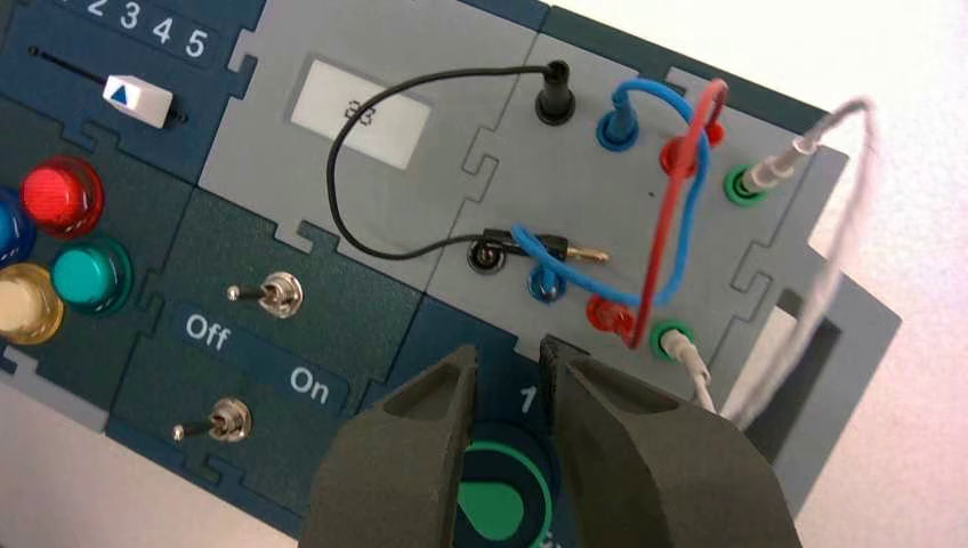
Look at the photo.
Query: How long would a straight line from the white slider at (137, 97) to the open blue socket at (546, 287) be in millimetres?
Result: 161
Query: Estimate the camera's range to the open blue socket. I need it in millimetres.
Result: 168
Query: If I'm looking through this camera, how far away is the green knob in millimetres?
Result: 154
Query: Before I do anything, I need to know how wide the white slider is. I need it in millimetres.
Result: 14
